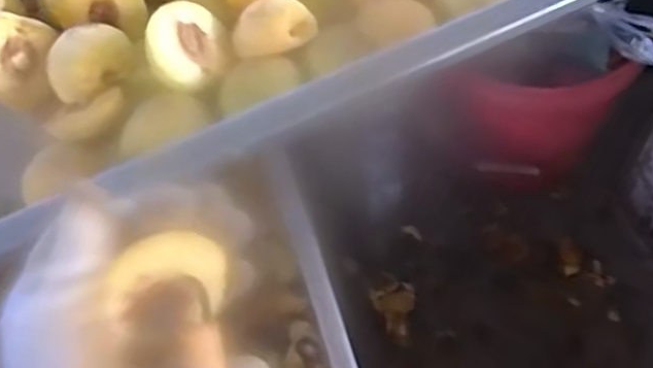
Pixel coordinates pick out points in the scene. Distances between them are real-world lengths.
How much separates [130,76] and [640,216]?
1.982 ft

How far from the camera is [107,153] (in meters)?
0.50

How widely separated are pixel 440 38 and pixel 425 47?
0.038 feet

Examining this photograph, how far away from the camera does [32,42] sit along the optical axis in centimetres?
50.6

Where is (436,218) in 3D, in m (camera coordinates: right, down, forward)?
(0.118, 0.036, 0.764)

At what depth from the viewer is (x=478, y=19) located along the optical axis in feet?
1.55

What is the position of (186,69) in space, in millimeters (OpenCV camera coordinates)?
(-91, -76, 483)

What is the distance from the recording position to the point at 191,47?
483 mm

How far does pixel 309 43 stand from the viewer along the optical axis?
0.51 meters

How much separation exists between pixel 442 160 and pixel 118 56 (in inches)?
14.33

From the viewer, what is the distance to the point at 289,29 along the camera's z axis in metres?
0.49

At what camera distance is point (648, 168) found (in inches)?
30.52

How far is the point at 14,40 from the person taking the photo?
0.50 metres

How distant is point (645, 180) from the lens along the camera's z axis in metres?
0.79

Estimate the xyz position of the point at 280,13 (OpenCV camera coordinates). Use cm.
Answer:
(-3.0, -11.5, 48.5)
